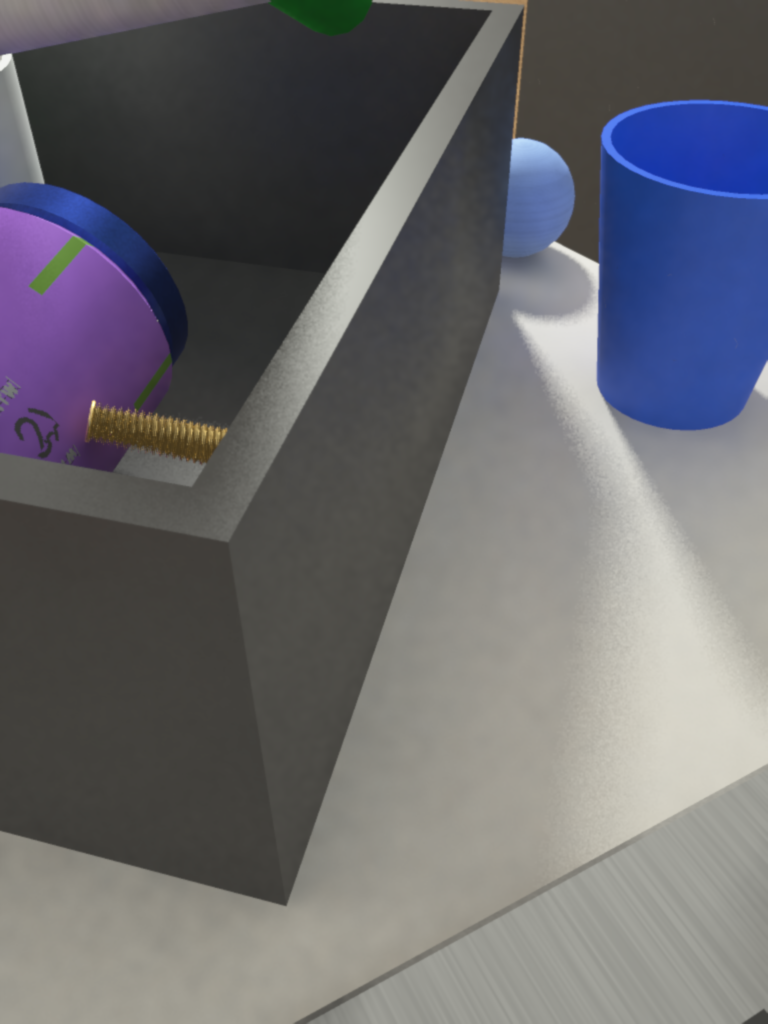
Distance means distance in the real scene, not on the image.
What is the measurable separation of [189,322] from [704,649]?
254 mm

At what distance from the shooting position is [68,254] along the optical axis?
265 millimetres

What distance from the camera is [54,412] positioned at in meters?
0.25

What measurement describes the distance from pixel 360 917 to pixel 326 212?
12.02 inches

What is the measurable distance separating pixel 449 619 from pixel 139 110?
0.27m

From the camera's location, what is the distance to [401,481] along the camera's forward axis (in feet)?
0.90

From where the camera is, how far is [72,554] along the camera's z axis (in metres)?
0.15

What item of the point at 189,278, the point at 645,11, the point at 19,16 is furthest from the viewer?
the point at 645,11

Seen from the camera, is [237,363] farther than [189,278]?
No

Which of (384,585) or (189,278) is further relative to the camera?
(189,278)

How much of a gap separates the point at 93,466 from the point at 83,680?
104 millimetres

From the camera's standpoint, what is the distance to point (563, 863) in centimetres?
22.9

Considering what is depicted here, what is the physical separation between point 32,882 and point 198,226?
1.021 ft

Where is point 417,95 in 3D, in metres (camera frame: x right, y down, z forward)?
(0.013, -0.167, 0.377)

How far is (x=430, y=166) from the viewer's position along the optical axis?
0.799 ft

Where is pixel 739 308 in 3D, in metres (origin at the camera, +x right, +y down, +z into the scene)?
(0.118, -0.068, 0.313)

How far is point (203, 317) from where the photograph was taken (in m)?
0.41

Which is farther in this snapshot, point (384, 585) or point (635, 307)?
point (635, 307)

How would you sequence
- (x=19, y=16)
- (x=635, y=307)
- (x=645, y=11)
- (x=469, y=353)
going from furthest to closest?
(x=645, y=11) > (x=469, y=353) > (x=635, y=307) > (x=19, y=16)

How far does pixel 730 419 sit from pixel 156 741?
262mm

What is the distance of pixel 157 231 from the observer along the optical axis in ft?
1.48

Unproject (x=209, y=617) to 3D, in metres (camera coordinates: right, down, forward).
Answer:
(-0.029, 0.017, 0.155)

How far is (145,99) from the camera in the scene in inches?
16.05
